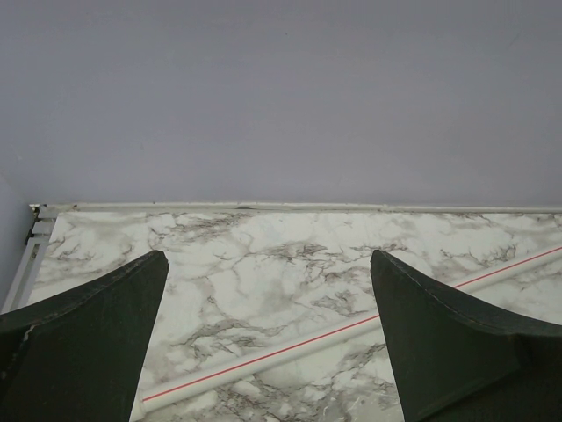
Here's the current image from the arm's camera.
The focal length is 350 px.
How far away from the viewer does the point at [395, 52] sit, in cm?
38.5 centimeters
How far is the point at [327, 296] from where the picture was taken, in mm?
524 millimeters
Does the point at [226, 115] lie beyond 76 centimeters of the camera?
no
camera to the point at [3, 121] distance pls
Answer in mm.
433 millimeters
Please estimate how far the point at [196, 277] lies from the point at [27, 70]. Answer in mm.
327 millimeters
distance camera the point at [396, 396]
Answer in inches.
17.8 inches
